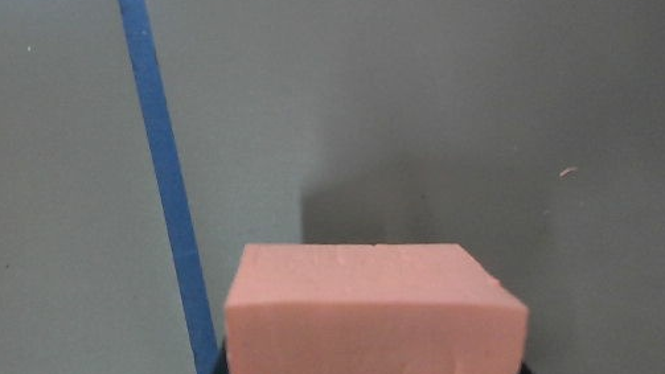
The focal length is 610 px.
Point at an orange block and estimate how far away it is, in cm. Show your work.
Location: (370, 349)
Edges: (228, 350), (522, 350)
Size in pixels = 522 - 228 = 294 px
Physical size ~ 6.0 cm
Distance = focal length * physical size / size in pixels = 610 * 6.0 / 294 = 12.4 cm
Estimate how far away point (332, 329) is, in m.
0.12
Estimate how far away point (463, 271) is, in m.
0.14
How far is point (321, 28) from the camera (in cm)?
20.3
